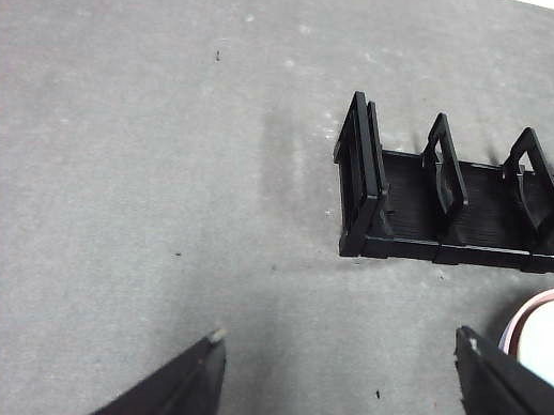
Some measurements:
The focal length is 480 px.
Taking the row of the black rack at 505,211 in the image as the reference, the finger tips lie below it.
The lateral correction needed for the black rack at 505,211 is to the right.
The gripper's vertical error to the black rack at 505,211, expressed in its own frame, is 78 millimeters down.
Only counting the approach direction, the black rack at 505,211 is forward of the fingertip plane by 337 millimeters.
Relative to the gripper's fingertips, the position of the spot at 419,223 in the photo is higher.
